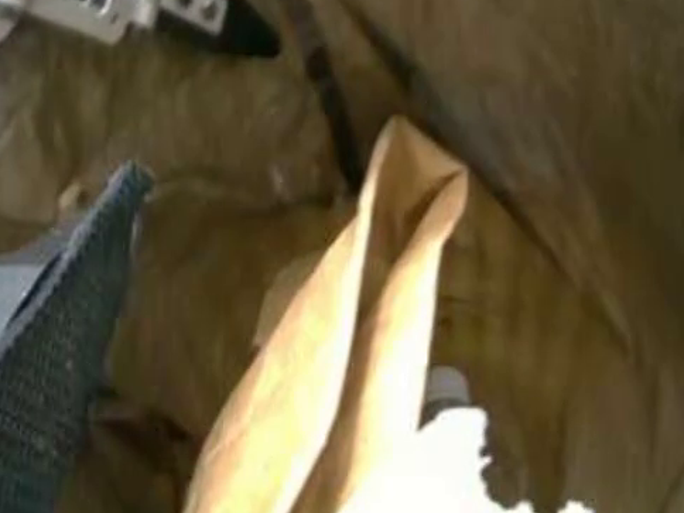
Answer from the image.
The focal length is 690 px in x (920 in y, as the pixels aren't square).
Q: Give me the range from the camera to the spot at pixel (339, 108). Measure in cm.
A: about 27.7 cm
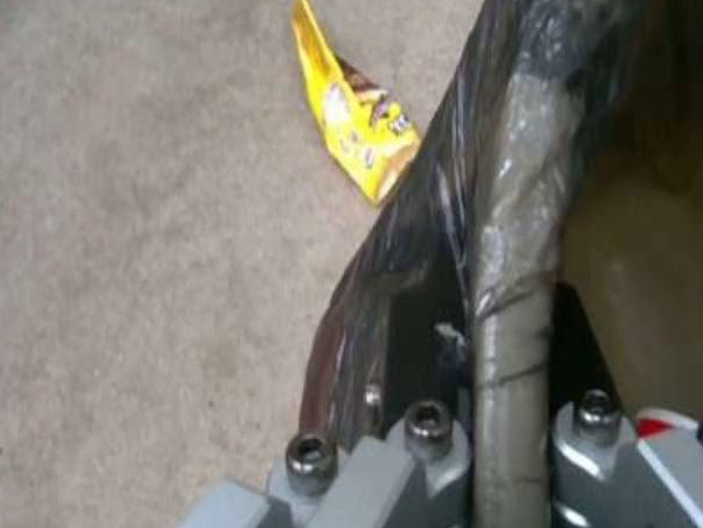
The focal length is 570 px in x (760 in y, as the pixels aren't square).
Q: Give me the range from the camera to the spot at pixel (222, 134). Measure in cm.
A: about 55.1 cm
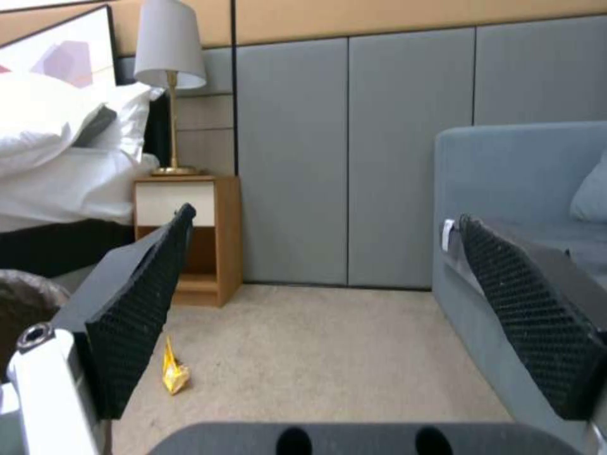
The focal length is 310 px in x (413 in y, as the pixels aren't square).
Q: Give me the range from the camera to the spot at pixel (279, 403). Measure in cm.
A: about 76.2 cm
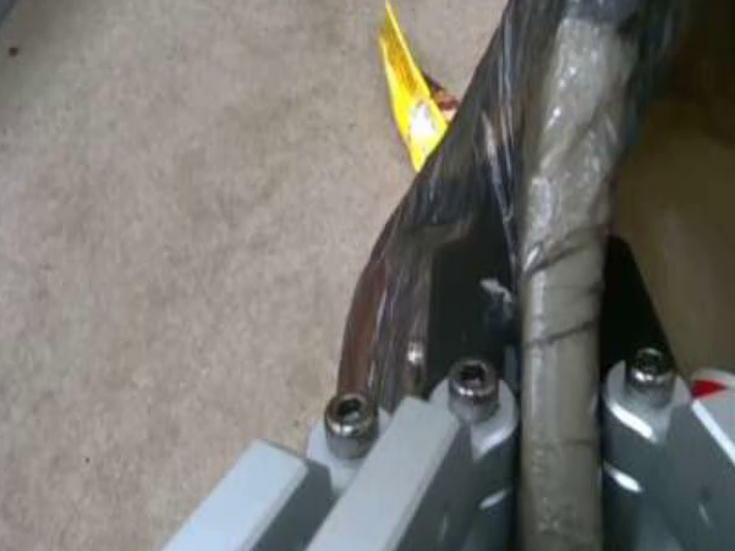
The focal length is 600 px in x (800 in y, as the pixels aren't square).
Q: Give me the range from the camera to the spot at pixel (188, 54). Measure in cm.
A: about 64.9 cm
